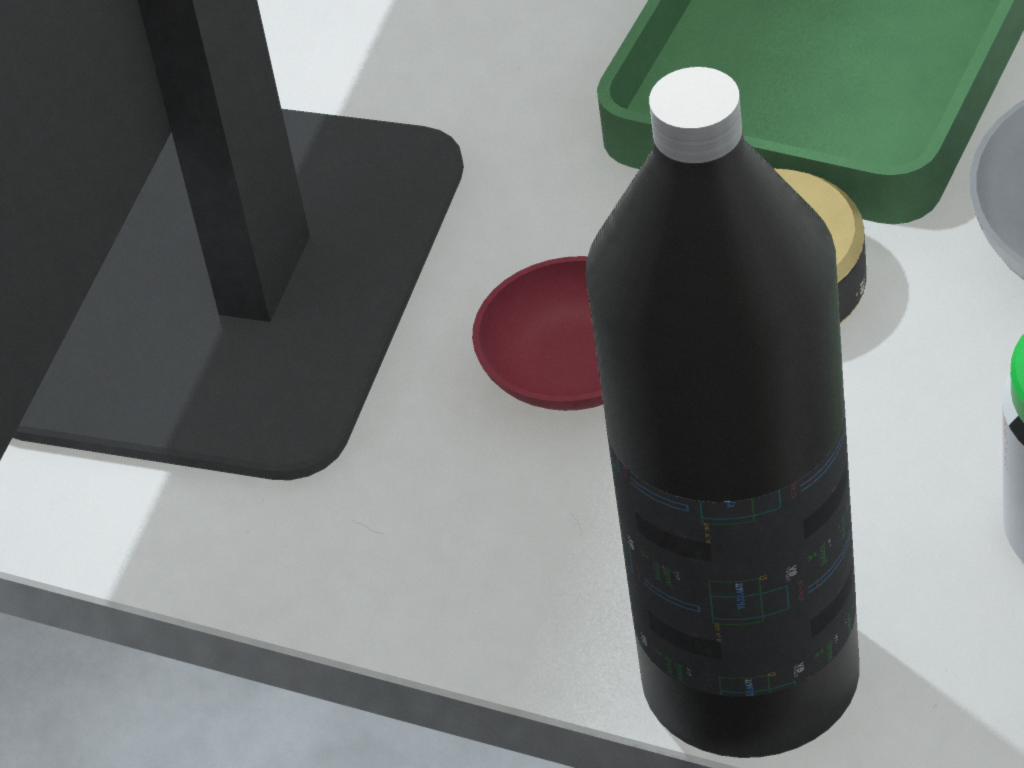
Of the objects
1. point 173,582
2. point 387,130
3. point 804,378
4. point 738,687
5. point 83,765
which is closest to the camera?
point 804,378

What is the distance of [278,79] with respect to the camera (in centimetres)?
159.1

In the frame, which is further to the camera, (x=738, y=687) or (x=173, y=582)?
(x=173, y=582)

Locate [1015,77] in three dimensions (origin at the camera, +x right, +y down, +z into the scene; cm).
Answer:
(23.6, -14.4, 153.2)

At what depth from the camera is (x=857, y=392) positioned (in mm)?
1409

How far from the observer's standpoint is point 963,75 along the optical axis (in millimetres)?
1492

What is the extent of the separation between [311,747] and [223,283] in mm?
882

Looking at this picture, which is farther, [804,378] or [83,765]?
[83,765]

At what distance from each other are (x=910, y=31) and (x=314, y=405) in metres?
0.354

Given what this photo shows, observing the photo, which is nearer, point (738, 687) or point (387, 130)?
point (738, 687)

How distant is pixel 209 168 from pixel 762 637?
0.338 meters

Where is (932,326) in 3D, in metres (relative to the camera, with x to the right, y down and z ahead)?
(0.184, -0.025, 1.430)

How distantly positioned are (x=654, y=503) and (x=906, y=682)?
0.173 metres

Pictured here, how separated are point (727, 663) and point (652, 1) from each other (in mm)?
424

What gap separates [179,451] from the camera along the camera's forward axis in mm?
1417

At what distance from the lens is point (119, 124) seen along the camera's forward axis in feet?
4.393

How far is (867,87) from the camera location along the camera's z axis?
60.41 inches

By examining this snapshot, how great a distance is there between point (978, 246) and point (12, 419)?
44.9 cm

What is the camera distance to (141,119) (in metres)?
1.360

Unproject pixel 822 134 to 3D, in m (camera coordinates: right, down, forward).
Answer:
(0.144, -0.116, 1.516)

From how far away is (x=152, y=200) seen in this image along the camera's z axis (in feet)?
5.011

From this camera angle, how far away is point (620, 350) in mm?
1135

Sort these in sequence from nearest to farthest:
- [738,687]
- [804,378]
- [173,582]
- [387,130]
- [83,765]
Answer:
[804,378] → [738,687] → [173,582] → [387,130] → [83,765]
